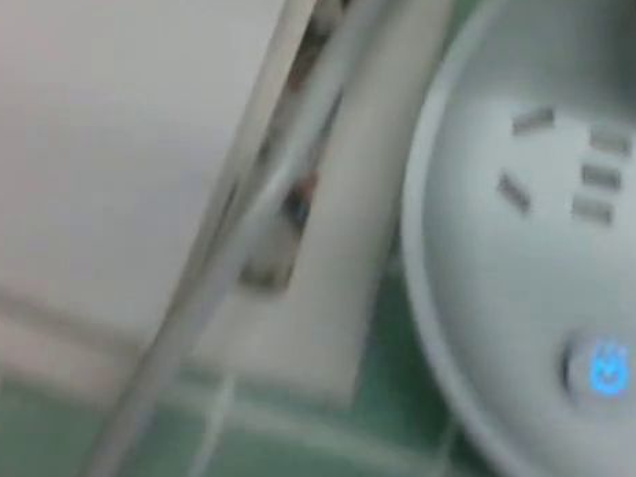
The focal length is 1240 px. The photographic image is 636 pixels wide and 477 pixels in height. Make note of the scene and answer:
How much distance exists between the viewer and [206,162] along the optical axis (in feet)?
0.751

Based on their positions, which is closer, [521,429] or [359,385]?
[521,429]

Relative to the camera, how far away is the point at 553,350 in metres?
0.218

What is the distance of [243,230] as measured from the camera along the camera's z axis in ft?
0.757

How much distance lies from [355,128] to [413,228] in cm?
3.5

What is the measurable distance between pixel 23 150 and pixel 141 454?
0.228 ft

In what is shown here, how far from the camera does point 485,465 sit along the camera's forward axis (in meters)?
0.248

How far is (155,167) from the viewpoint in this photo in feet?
0.758

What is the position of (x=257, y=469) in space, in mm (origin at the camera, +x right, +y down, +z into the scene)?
(-12, 48, 260)

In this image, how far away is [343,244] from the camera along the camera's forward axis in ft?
0.834

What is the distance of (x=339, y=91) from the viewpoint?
254mm

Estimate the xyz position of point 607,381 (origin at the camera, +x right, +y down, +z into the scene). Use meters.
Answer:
(0.051, 0.025, 0.214)

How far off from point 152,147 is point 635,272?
8.9cm

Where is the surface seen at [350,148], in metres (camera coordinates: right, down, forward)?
(0.007, -0.018, 0.255)

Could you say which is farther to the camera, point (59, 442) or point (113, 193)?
point (59, 442)

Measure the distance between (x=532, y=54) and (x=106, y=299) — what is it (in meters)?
0.088

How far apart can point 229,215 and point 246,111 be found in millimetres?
20

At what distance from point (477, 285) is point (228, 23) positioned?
0.065 m

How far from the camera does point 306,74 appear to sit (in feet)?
0.807

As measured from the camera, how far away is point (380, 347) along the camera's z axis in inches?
9.98
